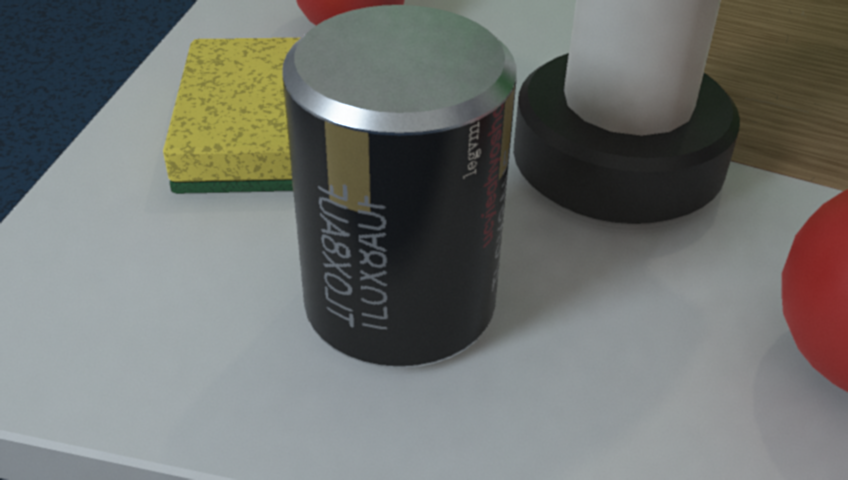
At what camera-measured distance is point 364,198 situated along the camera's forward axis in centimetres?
28.9

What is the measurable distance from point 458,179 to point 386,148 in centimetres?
2.7

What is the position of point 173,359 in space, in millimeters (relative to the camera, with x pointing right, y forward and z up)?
(-91, 345, -44)

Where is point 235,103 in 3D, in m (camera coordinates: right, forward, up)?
(-0.086, 0.430, 0.062)

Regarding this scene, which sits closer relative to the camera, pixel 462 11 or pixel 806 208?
pixel 806 208

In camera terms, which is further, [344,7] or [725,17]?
[725,17]

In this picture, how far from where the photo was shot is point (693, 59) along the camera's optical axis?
379 millimetres

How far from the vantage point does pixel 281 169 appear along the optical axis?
41.1cm

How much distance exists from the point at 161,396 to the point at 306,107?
0.122 meters

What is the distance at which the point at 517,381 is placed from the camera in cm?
34.0

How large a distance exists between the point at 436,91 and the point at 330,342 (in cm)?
10.9

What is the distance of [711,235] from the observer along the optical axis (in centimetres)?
40.3

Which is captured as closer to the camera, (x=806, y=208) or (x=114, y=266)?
(x=114, y=266)

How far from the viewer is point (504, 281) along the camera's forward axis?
37.9 centimetres

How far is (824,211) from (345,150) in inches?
6.54

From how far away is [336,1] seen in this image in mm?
489

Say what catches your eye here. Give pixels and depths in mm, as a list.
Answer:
- sponge (230, 119): 420 mm

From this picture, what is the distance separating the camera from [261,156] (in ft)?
1.332
